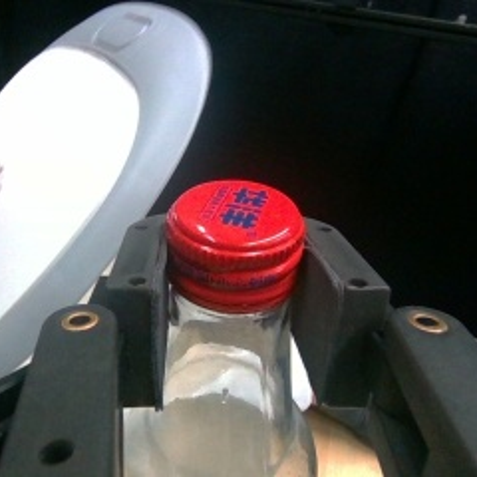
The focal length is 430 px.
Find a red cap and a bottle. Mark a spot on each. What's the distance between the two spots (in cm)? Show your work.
Red cap: pixel (233, 221), depth ≈ 9.2 cm
Bottle: pixel (243, 388), depth ≈ 9.5 cm
Difference across the image ≈ 3.7 cm
Depth difference = 9.5 − 9.2 = 0.3 cm
Straight-line distance = √(difference across the image² + depth difference²) = √(3.7² + 0.3²) = 3.7 cm
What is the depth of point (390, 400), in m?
0.073
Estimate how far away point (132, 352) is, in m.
0.081
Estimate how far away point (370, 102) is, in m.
1.122
